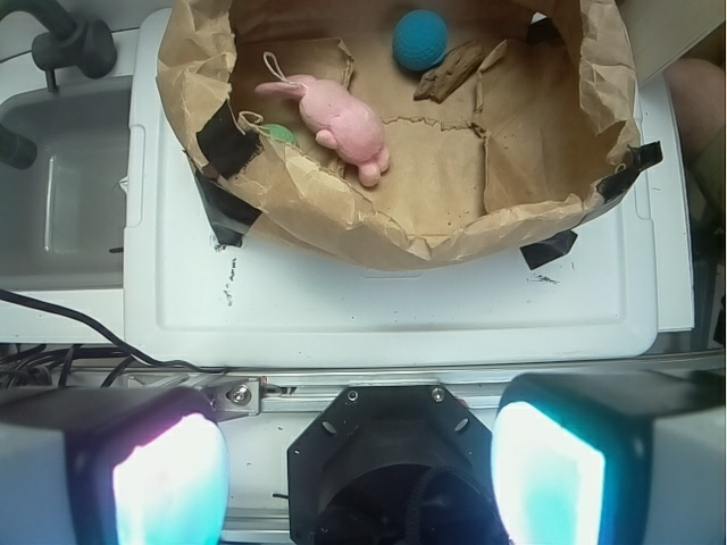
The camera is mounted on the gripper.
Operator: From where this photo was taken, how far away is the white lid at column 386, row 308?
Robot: 11.1 inches
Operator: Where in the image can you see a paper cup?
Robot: no paper cup visible
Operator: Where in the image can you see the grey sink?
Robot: column 57, row 217
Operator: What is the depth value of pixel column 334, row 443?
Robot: 9.7 inches
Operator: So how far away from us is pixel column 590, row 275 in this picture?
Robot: 10.9 inches
